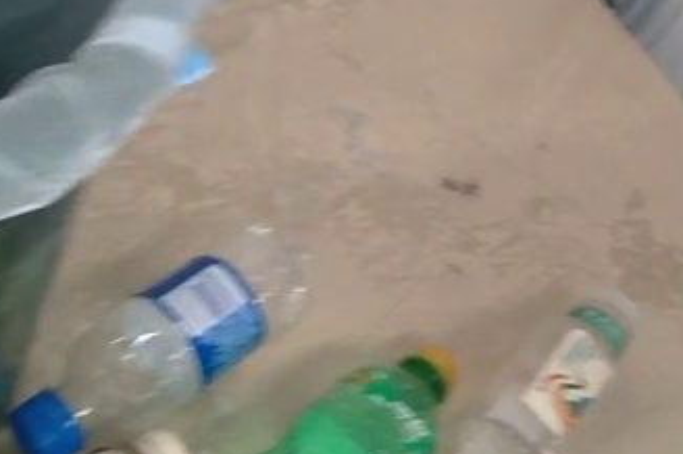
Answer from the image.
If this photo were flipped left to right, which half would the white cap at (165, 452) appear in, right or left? right
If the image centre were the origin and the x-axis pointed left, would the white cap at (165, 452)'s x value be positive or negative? positive
